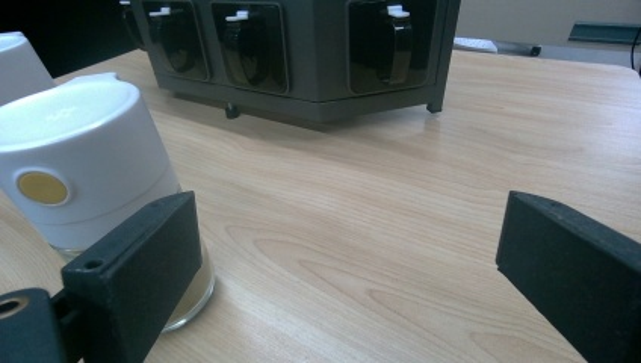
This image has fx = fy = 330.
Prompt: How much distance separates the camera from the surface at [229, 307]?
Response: approximately 197 millimetres

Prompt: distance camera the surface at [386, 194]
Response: approximately 269 millimetres

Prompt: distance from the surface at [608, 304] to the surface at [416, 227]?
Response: approximately 174 millimetres

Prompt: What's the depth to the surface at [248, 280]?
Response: approximately 212 millimetres

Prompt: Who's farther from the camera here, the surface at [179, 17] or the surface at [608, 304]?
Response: the surface at [179, 17]

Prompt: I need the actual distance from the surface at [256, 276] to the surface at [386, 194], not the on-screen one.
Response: approximately 122 millimetres

